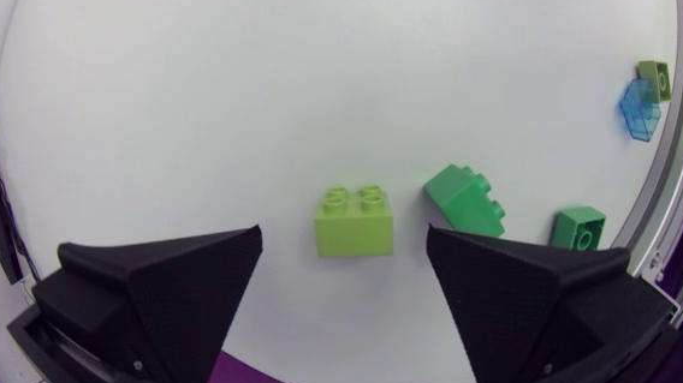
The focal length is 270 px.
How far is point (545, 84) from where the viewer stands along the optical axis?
11.1 centimetres

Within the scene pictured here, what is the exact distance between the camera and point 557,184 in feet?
0.416

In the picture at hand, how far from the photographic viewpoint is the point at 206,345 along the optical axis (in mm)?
65

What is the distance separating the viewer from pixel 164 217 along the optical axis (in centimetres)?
15.3

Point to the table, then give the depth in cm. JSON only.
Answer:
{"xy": [211, 88], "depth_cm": 12.6}

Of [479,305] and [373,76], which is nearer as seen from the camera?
[479,305]

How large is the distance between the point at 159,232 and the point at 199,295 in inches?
5.03

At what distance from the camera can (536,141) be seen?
0.396 feet

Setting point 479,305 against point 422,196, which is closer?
point 479,305

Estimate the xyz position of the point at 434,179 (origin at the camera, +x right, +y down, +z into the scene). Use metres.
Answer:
(0.046, -0.005, 0.129)

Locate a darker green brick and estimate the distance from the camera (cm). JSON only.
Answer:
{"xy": [465, 202], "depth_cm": 10.2}

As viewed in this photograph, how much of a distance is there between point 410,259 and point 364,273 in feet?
0.088

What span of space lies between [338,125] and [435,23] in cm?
7.1

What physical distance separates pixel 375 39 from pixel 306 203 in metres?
0.090

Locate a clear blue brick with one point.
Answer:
(635,109)

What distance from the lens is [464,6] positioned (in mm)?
104

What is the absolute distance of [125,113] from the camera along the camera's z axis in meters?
0.134

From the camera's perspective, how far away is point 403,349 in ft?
0.558

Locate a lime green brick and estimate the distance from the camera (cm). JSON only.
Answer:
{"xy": [355, 219], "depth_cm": 10.5}

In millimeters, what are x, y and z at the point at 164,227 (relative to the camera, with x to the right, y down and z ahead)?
(-119, 27, 156)

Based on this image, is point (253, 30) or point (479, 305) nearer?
point (479, 305)
